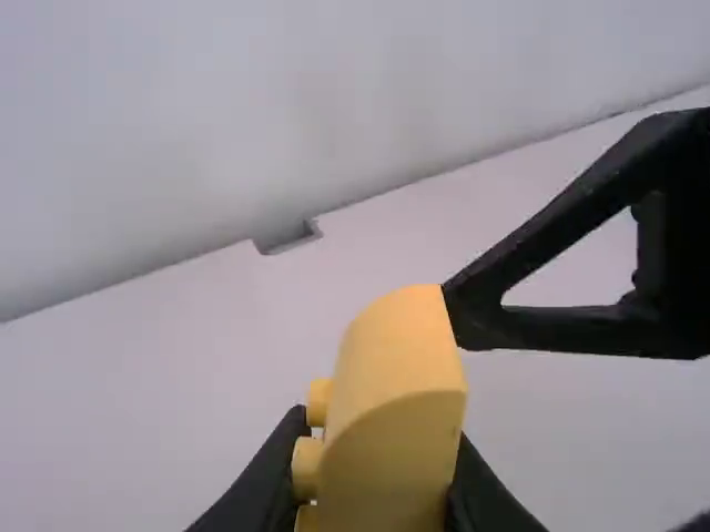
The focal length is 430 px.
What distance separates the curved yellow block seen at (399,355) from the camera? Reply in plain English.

The range from the camera to the curved yellow block seen at (399,355) is 7.0 centimeters.

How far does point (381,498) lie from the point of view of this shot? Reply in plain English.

Point (381,498) has a depth from the camera of 6.3 centimeters.

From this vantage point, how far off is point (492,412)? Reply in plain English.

In camera coordinates, point (492,412) has a depth of 32.8 centimeters.

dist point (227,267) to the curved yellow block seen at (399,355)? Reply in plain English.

Straight-line distance, point (227,267) to the curved yellow block seen at (399,355): 36.9 centimeters.

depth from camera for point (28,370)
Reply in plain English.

Seen from the camera, point (28,370) lies at a depth of 32.8 centimeters.

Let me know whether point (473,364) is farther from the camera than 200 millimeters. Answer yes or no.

Yes.

